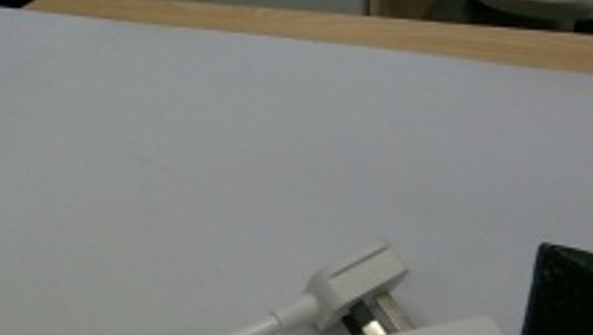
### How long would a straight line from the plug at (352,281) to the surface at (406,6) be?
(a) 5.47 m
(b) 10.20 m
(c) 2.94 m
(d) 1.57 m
d

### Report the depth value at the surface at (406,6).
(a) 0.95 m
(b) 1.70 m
b

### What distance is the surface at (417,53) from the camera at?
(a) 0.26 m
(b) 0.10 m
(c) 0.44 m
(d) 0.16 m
c

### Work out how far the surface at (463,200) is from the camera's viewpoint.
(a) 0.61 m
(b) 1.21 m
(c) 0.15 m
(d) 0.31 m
d

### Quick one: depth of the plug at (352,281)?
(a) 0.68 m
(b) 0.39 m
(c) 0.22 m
c

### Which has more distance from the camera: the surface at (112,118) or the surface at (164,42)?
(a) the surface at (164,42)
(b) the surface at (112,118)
a

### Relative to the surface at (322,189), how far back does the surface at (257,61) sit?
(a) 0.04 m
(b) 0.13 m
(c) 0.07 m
b

